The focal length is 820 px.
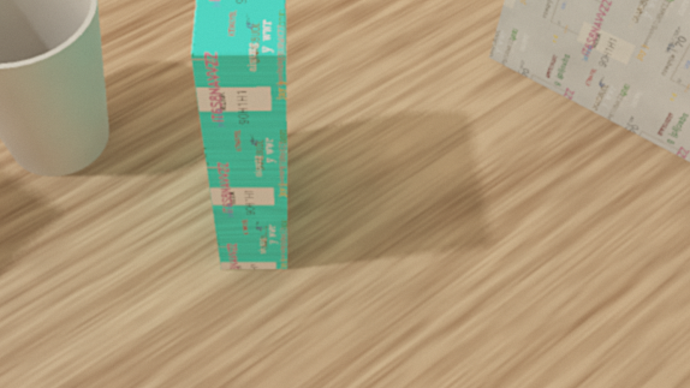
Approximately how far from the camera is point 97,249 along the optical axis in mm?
459

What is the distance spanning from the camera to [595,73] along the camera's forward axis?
0.51 meters

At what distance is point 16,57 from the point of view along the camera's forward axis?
1.571ft

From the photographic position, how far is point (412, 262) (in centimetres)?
46.6

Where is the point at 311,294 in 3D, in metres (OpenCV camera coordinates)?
(-0.018, 0.055, 0.451)

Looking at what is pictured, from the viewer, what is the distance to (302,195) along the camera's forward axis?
488 mm

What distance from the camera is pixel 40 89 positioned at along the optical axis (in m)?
0.41

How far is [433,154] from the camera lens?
510 millimetres

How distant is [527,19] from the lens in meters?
0.52

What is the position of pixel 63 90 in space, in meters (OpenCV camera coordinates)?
(-0.148, -0.054, 0.422)

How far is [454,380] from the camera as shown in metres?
0.43
